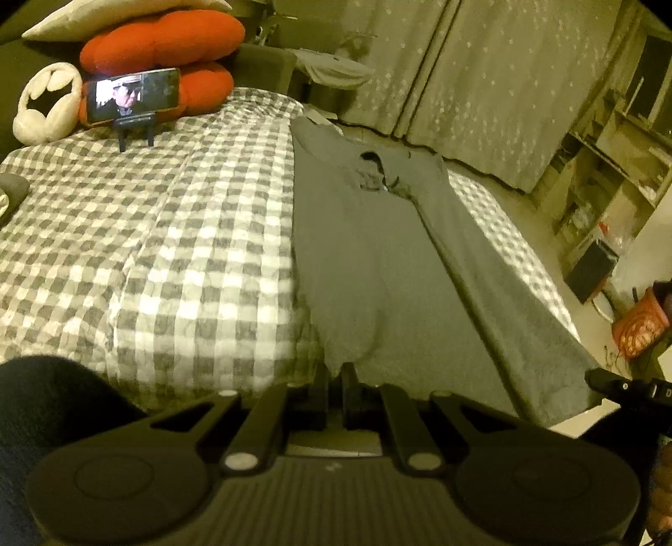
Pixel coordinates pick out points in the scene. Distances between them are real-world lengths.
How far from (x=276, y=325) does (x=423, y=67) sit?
2.026 m

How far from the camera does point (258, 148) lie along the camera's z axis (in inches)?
18.06

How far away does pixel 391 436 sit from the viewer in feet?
0.252

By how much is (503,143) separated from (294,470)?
242.6 centimetres

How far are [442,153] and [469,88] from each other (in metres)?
0.522

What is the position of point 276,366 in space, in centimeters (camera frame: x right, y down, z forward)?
(-4.7, 5.9, 26.0)

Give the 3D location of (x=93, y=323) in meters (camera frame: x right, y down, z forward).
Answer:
(-0.210, 0.023, 0.220)

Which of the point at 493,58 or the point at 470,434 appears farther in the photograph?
the point at 493,58

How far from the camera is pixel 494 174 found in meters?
2.003

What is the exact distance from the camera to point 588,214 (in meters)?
1.542

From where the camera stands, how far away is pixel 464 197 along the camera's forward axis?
1.851 feet

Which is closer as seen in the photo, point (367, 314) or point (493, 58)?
point (367, 314)

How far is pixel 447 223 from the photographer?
1.386 feet

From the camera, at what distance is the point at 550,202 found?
1.976 meters

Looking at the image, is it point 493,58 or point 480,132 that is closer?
point 493,58

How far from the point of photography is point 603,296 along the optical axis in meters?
1.414

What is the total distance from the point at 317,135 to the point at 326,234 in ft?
0.940

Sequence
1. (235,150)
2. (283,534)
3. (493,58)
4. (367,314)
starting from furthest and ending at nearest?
1. (493,58)
2. (235,150)
3. (367,314)
4. (283,534)

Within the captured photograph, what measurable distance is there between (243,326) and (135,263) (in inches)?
4.87

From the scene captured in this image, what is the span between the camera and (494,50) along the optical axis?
134.1 centimetres

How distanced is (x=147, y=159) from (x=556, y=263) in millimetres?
1968

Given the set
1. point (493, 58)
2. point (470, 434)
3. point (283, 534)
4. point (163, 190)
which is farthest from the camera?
point (493, 58)

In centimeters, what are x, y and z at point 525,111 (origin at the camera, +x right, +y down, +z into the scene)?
(134.7, -128.7, 160.7)
